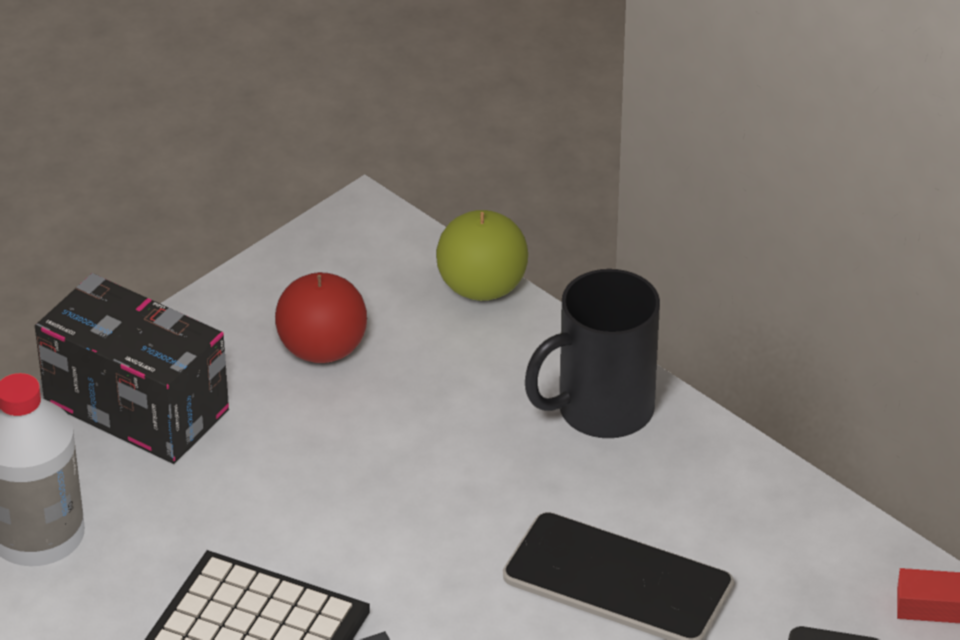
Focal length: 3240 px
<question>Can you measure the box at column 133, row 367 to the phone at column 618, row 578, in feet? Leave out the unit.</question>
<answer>1.3</answer>
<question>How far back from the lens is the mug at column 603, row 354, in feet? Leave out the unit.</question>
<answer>7.8</answer>
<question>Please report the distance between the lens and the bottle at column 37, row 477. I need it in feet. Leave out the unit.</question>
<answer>7.5</answer>
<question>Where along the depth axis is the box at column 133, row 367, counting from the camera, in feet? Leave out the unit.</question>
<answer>7.8</answer>
